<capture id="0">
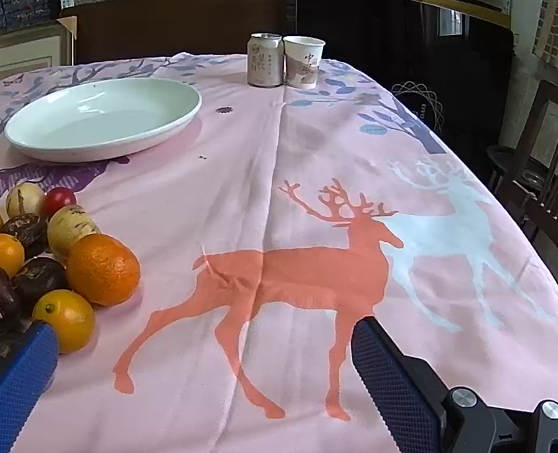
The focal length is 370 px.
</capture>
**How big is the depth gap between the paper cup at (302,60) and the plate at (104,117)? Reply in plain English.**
Just about 12.6 cm.

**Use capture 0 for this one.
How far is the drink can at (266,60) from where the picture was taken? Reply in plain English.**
Its depth is about 57.0 cm.

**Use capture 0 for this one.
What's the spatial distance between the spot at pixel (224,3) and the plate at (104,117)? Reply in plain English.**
They're about 98.5 cm apart.

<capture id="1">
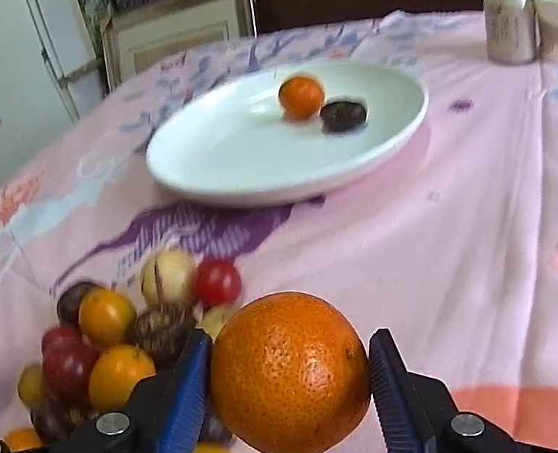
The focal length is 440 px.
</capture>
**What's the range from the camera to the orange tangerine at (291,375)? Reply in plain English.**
Close to 10.3 cm.

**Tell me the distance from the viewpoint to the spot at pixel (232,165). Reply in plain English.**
It's about 38.8 cm away.

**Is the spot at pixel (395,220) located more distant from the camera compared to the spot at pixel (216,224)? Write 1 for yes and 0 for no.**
0

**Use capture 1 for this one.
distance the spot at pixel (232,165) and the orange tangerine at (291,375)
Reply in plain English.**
Straight line: 30.2 cm.

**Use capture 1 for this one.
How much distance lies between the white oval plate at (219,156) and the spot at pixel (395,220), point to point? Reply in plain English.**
The distance is about 19.2 cm.

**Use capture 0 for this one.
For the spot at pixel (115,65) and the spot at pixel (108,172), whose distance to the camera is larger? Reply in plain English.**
The spot at pixel (115,65), I'd say.

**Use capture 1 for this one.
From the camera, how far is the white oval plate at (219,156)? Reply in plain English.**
The depth is 40.8 cm.

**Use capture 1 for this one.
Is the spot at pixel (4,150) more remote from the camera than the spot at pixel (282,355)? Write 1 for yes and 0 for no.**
1

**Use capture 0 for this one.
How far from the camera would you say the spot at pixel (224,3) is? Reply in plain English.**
115.6 cm from the camera.

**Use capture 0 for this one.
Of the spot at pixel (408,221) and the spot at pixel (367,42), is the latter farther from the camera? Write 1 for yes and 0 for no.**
1

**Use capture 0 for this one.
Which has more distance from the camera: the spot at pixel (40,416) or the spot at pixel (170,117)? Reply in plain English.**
My answer is the spot at pixel (170,117).

